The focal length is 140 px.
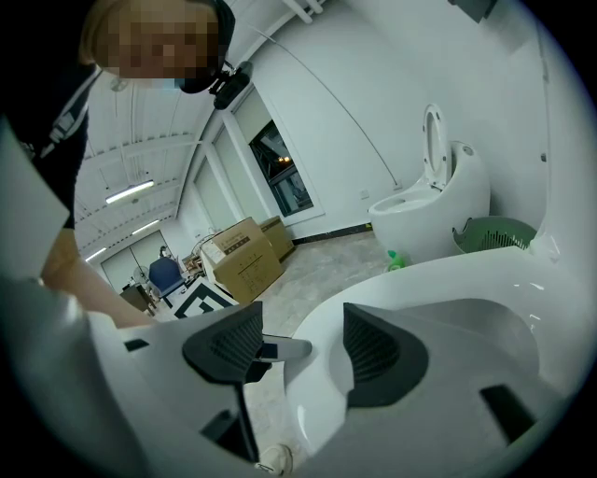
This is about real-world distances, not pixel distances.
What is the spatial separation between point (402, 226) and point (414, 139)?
0.991 metres

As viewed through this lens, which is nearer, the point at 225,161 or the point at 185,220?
the point at 225,161

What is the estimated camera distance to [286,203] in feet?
7.542

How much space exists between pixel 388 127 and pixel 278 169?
158.3 centimetres

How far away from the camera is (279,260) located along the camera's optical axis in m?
1.732

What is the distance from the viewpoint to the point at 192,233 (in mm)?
4676

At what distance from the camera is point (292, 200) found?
220.8 cm

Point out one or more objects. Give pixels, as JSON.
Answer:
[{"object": "seat", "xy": [448, 284]}]

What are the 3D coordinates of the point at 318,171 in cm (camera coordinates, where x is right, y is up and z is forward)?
(19.4, 72.7, 150.4)

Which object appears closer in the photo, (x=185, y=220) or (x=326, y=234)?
(x=326, y=234)

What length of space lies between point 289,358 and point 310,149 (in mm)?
1710

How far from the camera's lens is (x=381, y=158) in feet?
3.666

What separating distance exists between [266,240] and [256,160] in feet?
5.148

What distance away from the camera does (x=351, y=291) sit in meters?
0.193

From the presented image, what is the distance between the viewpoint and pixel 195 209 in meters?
3.777

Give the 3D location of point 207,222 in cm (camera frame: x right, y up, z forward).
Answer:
(-273.5, 37.4, 364.6)

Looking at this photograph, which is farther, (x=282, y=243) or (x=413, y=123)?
(x=282, y=243)

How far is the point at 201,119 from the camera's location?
1.799m
